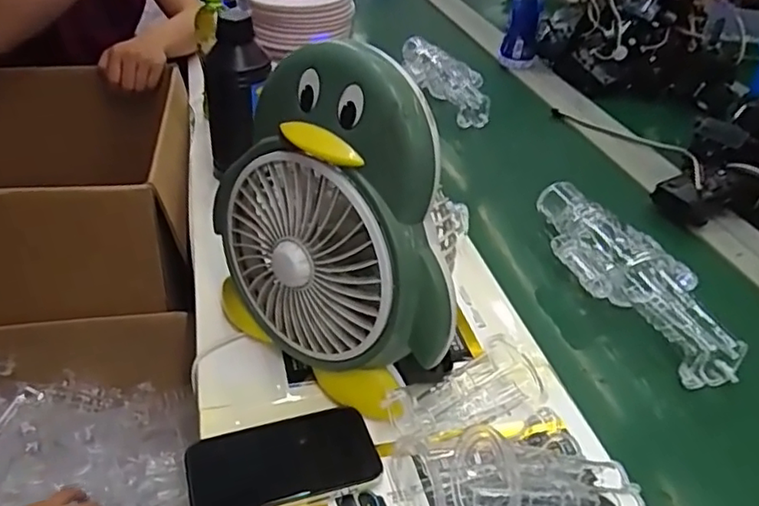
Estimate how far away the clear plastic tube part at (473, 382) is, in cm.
52.1
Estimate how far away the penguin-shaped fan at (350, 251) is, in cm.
51.0
